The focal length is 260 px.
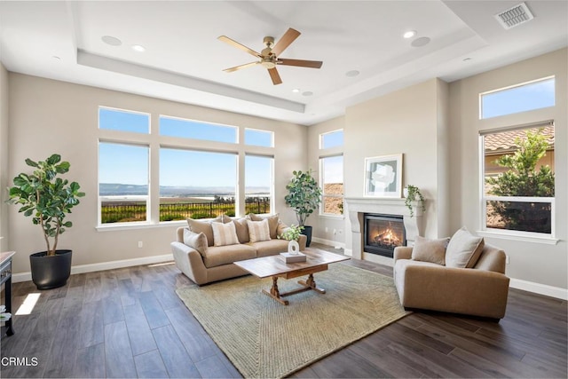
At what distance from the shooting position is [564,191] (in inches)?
136

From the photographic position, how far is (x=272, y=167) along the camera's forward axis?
693cm

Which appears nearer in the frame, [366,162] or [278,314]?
[278,314]

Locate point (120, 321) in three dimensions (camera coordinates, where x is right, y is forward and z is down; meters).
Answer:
(-1.77, 2.85, 1.43)

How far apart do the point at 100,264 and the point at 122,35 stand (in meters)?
3.70

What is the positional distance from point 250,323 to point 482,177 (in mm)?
4120

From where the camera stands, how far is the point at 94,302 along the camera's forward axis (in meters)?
3.34

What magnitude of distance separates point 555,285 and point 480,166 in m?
1.84

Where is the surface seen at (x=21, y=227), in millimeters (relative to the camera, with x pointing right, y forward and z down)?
(-4075, 4098, 593)

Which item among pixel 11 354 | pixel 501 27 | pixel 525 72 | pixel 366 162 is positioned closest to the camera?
pixel 11 354

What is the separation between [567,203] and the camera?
3.42 metres

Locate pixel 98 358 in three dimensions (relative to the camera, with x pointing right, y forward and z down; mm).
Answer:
(-1572, 2230, 1426)

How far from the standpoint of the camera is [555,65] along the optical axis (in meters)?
3.53

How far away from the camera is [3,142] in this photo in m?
3.84

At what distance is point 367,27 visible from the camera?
321 centimetres

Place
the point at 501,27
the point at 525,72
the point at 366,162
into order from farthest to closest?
the point at 366,162 → the point at 525,72 → the point at 501,27

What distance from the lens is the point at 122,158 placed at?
16.4 ft

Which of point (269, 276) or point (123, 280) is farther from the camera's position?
point (123, 280)

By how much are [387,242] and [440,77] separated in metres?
3.03

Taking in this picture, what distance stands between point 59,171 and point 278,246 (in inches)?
141

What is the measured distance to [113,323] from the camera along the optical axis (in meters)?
2.81

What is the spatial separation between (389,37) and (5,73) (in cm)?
554
